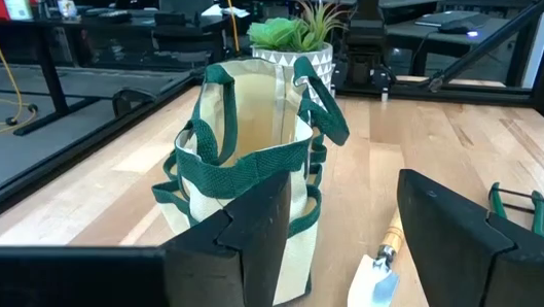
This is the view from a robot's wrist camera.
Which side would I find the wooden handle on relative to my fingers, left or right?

My answer: right.

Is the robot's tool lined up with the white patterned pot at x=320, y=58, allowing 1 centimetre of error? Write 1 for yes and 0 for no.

0

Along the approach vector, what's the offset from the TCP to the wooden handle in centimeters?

Still 17 centimetres.

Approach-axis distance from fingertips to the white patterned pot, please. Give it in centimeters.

About 43 centimetres.

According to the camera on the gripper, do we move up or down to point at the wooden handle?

It's down.

